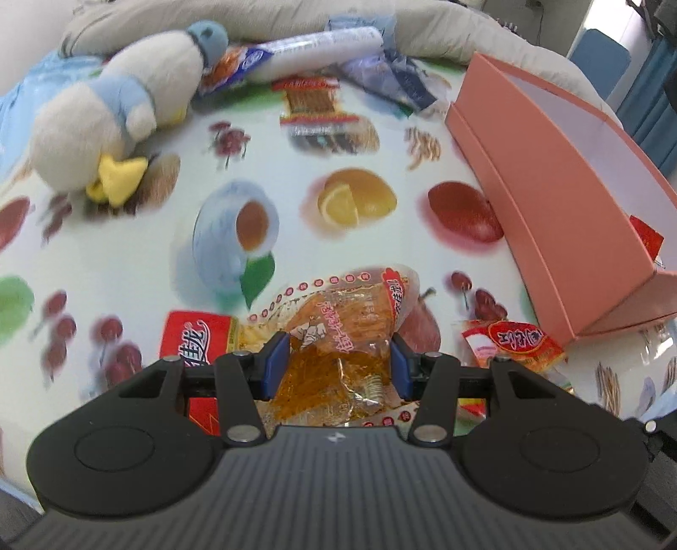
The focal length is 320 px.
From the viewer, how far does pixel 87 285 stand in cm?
18.5

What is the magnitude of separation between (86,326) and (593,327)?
1.200 feet

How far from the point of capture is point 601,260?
0.540 ft

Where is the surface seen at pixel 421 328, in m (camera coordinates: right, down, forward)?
(0.058, 0.044, 0.213)

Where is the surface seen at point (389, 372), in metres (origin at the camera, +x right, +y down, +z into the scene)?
(0.022, 0.048, 0.134)

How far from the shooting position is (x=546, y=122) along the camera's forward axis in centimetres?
21.0

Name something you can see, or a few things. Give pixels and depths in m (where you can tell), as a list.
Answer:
- white tube (322, 50): 0.368 m
- clear orange snack pack (338, 338)
- printed bedsheet (169, 203): 0.245 m

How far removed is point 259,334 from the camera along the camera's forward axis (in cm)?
16.3

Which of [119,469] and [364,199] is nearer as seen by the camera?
[119,469]

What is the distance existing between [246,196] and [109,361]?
0.172 m

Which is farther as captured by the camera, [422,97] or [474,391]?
[422,97]

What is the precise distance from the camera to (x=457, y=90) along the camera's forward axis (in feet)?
1.621

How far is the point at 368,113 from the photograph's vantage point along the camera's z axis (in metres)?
0.372

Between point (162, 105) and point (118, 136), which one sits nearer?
point (118, 136)

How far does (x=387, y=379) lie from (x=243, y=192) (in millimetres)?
201

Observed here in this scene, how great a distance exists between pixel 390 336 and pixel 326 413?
0.150 ft

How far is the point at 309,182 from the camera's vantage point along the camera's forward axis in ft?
0.920

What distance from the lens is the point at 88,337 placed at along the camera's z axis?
0.527 ft
